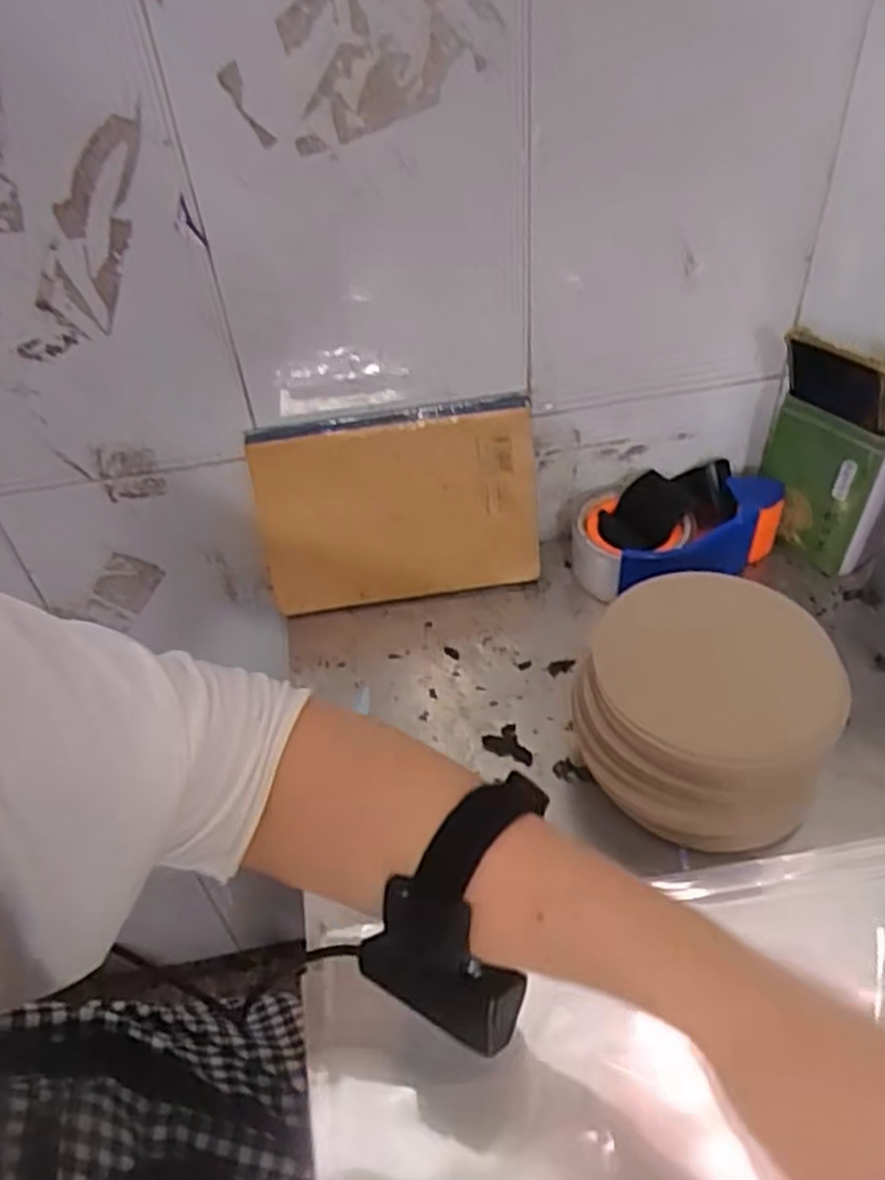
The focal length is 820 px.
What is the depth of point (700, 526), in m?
0.608
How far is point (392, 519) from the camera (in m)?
0.604
